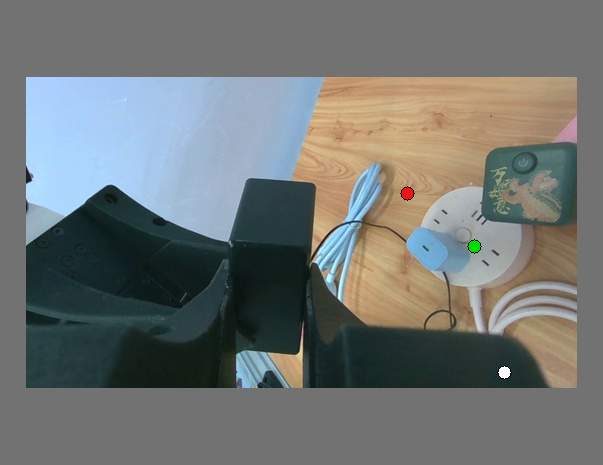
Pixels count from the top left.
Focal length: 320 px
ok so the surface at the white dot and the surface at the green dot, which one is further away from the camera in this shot the surface at the green dot
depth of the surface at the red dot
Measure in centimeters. 41.9 cm
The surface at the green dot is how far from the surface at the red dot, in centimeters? 12.6 cm
